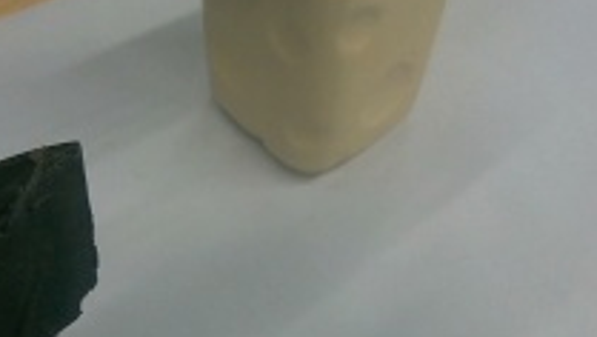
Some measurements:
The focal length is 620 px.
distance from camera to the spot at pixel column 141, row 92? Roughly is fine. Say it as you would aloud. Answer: Twelve inches.
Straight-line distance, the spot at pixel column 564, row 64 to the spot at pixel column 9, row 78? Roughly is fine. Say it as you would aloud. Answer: Twelve inches.
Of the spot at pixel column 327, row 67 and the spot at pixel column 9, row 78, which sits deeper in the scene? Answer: The spot at pixel column 9, row 78.
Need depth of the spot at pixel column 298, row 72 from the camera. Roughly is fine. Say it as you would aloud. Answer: Nine inches.
